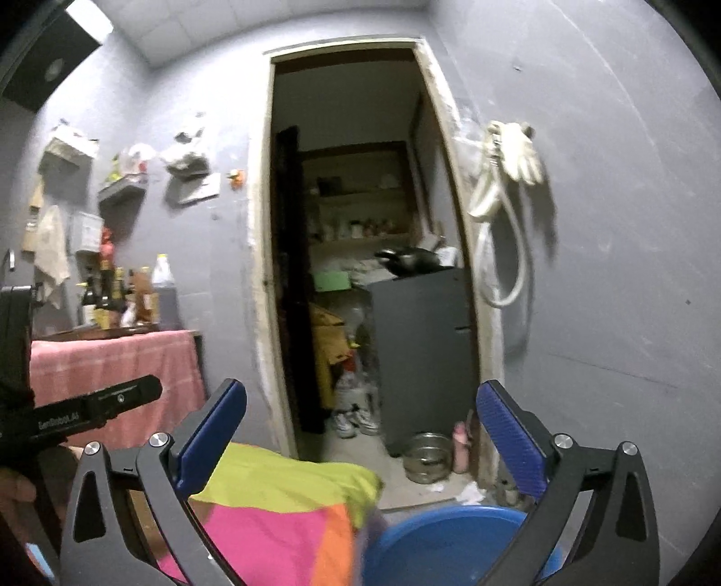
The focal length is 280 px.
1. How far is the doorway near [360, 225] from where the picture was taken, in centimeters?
Maybe 211.3 cm.
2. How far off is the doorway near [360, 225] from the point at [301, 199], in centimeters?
My estimate is 52.7 cm.
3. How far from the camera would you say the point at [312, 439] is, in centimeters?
It's about 145.7 cm away.
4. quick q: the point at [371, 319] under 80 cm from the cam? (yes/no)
No.
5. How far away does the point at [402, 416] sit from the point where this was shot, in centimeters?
Estimated at 115.9 cm.
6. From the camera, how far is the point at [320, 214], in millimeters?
The point at [320, 214] sits about 2108 mm away.
